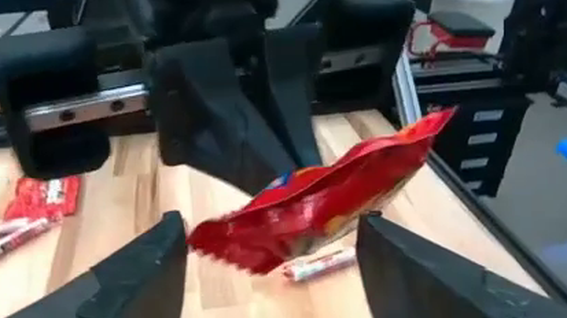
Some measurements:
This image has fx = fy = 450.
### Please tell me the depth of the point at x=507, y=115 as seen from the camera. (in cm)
69.2 centimetres

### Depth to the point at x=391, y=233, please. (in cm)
9.6 centimetres

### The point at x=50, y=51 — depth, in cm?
14.7 centimetres

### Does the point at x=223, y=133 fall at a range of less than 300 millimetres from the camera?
yes

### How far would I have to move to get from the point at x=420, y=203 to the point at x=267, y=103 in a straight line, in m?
0.342 metres

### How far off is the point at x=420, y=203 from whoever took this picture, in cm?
47.3 centimetres

